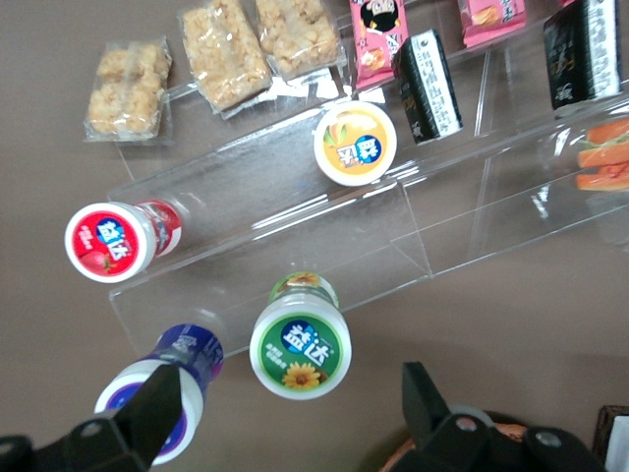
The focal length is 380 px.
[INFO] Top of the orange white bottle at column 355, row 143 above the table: 0.17 m.
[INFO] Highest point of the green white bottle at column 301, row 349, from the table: 0.23 m.
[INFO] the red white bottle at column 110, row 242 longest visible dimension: 0.09 m.
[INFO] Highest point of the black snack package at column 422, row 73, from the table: 0.15 m.
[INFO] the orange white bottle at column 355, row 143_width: 0.05 m.
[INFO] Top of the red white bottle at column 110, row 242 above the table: 0.17 m.
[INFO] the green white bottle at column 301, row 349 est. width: 0.05 m.
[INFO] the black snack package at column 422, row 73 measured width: 0.04 m.
